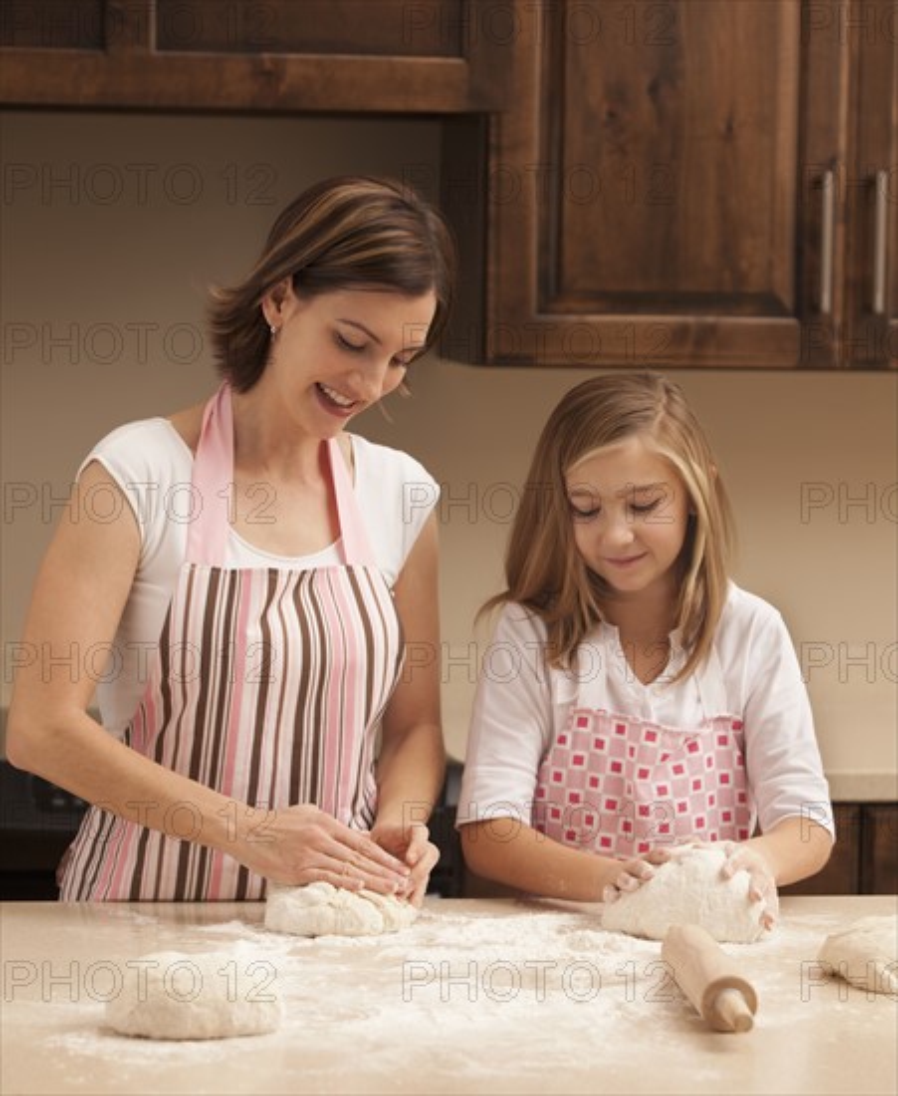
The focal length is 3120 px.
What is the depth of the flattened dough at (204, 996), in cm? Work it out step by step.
Opposite edges: (106, 1007), (281, 1004)
Actual span ≈ 12.5 cm
Span in the image = √((281 - 106)² + (1007 - 1004)²) = 175 px
Distance = focal length × actual span / span in the image = 3120 × 12.5 / 175 = 222.9 cm
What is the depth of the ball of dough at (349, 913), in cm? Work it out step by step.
Opposite edges: (264, 911), (416, 911)
Actual span ≈ 12.1 cm
Span in the image = 416 - 264 = 152 px
Distance = focal length × actual span / span in the image = 3120 × 12.1 / 152 = 248.4 cm
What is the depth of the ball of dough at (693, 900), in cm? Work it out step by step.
Opposite edges: (605, 903), (764, 909)
Actual span ≈ 12.7 cm
Span in the image = √((764 - 605)² + (909 - 903)²) = 159 px
Distance = focal length × actual span / span in the image = 3120 × 12.7 / 159 = 249.2 cm
